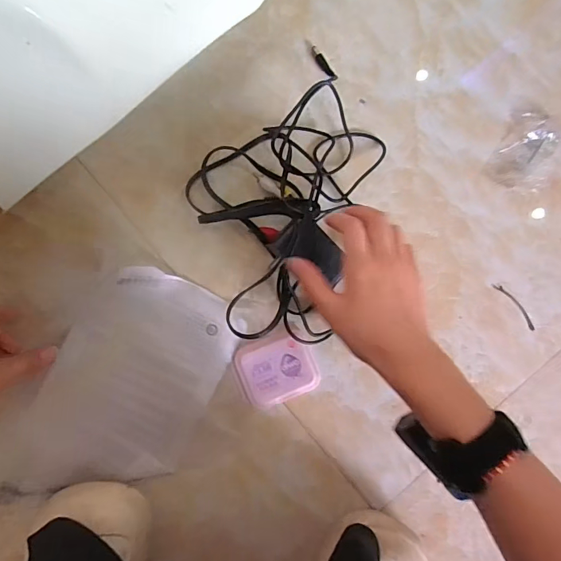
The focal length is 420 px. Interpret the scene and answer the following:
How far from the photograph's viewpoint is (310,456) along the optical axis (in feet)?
1.382

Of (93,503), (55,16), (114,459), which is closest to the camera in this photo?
(55,16)

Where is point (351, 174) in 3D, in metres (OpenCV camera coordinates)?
(0.071, -0.106, 0.425)

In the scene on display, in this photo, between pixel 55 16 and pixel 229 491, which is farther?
pixel 229 491

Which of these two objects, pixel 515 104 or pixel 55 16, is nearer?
pixel 55 16

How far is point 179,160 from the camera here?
1.372 feet

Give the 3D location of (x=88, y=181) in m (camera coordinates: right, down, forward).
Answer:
(-0.191, -0.098, 0.423)

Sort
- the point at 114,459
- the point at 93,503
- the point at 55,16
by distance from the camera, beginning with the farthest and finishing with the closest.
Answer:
the point at 114,459, the point at 93,503, the point at 55,16

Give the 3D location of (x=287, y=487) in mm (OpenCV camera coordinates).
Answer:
(7, 205, 420)

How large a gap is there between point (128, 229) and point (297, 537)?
0.346 metres

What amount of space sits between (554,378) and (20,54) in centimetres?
52.1

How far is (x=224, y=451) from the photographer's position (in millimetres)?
417

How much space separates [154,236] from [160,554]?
12.20 inches

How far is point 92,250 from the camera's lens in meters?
0.418

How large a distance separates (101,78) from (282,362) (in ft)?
0.919

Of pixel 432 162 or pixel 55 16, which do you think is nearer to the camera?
pixel 55 16

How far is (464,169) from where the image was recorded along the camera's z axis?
1.431ft

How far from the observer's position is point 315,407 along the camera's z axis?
0.421 metres

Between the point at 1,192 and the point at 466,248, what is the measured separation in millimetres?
406

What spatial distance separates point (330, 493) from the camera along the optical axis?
0.420 metres

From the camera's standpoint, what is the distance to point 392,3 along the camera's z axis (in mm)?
436

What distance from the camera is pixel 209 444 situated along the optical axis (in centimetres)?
41.6

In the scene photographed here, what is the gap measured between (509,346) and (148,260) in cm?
37.3
